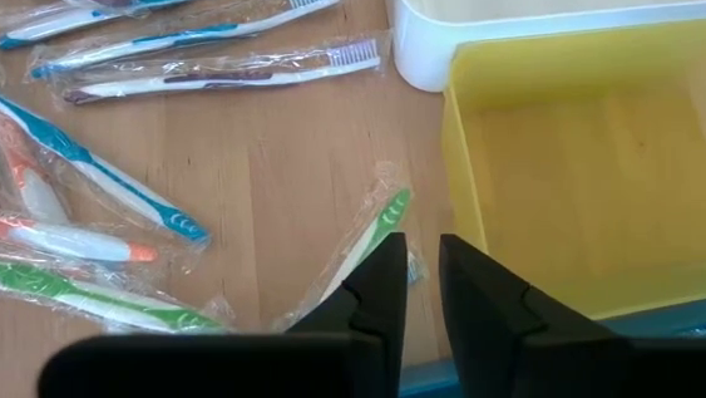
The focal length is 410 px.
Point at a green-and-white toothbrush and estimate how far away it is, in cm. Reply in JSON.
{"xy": [143, 311], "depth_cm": 19.7}
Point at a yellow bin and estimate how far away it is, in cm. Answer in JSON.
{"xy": [617, 128], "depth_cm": 25.3}
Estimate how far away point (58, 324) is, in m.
0.210
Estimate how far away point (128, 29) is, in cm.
24.4
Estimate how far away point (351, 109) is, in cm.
24.7
